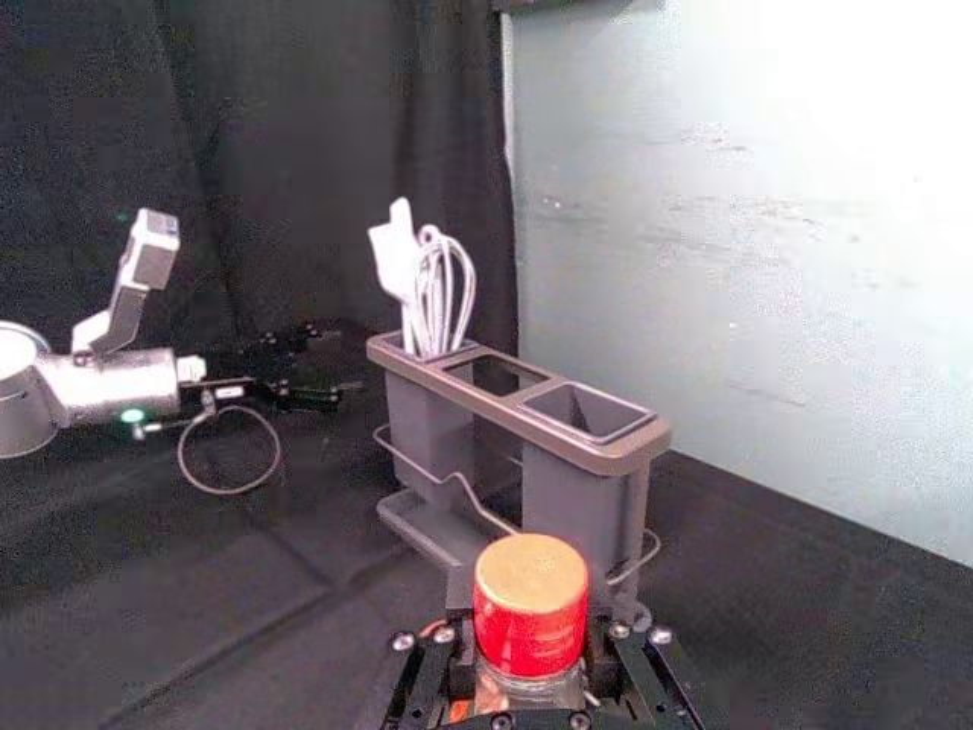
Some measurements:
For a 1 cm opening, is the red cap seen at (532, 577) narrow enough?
Nope.

